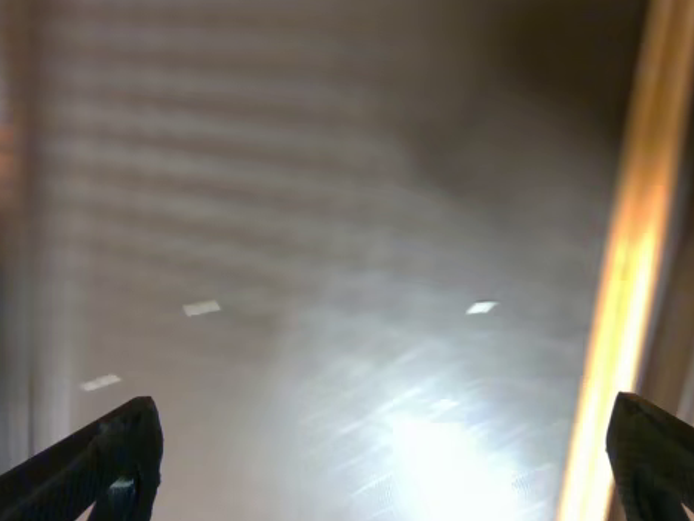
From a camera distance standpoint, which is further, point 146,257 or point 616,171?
point 146,257

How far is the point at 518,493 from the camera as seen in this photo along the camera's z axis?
18.4 centimetres

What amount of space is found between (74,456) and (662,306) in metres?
0.170

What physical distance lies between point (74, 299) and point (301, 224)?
5.29 inches

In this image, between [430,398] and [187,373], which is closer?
[430,398]

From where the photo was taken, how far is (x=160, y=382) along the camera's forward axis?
24.3cm

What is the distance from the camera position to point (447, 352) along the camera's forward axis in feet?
0.616

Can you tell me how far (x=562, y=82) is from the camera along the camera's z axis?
0.524ft

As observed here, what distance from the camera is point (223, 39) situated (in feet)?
0.674

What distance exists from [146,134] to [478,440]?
0.644ft

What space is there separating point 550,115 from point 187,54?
15.3 centimetres

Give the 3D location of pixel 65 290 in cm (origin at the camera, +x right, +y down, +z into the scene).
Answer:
(-14.2, 1.5, 25.7)

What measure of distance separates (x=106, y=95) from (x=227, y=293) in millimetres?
108

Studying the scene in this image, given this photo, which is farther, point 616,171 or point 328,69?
point 328,69

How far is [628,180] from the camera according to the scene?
0.156 metres

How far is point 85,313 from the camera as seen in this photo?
25.5 cm

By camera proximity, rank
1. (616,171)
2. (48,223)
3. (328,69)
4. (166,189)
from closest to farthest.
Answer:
(616,171) → (328,69) → (166,189) → (48,223)

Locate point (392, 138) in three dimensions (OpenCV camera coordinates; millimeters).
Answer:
(18, -47, 184)

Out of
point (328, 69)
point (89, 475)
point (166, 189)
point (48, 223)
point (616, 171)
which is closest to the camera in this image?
point (89, 475)

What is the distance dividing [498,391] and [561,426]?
1.03 inches

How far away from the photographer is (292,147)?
0.657ft

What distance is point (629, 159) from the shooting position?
0.507 ft

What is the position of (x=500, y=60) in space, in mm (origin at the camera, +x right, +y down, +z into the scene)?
(55, -71, 166)
